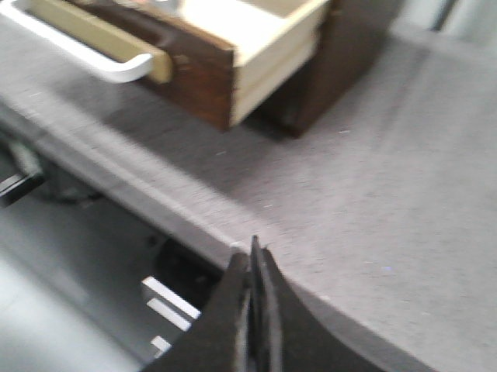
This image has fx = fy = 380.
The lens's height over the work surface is 31.7 cm.
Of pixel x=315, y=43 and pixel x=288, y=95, pixel x=315, y=43 is higher.
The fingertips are 21.0 cm off the work surface.
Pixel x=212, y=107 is 12.2 cm above the work surface.
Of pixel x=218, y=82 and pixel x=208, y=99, pixel x=218, y=82 is higher.
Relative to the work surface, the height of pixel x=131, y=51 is 13.6 cm.
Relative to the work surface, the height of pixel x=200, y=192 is 0.0 cm.
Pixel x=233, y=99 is 13.4 cm above the work surface.
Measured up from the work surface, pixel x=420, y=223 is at 0.0 cm.
